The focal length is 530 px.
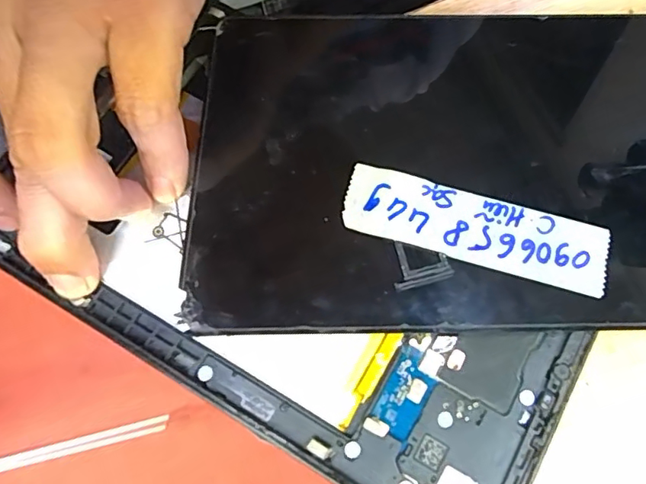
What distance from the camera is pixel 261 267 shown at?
177 millimetres

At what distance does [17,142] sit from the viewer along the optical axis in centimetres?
15.1

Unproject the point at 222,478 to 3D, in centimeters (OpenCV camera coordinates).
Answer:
(-2.9, 7.3, 17.7)

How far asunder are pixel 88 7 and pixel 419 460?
160 mm

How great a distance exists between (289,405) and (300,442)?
0.037 feet

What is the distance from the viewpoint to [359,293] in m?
0.169

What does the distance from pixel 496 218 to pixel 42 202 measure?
142 mm

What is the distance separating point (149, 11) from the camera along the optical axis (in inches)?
5.94

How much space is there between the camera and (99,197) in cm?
16.9

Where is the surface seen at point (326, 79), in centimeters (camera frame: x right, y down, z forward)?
(0.5, -11.5, 36.4)

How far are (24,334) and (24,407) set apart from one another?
0.023 m

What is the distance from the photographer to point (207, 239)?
18.2cm

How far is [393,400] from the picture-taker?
0.562ft

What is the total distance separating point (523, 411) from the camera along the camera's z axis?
0.533ft

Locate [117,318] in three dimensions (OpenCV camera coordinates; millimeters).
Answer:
(-66, 25, 192)

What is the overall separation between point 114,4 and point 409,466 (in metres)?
0.157

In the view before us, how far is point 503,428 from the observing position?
16.2 cm

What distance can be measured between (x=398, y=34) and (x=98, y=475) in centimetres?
30.8
